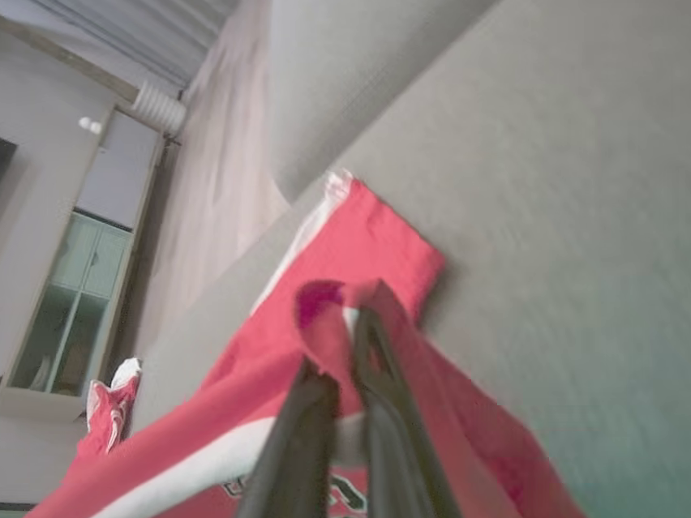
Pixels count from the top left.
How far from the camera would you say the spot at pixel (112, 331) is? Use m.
Approximately 2.076 metres.
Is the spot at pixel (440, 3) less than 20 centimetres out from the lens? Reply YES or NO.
NO
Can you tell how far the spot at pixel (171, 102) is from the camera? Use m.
Close to 3.199 metres.
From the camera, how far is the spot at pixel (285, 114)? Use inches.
Depth: 21.6 inches.
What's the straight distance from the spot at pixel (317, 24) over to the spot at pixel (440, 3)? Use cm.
Around 20.9 centimetres.
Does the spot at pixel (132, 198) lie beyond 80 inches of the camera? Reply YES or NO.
YES
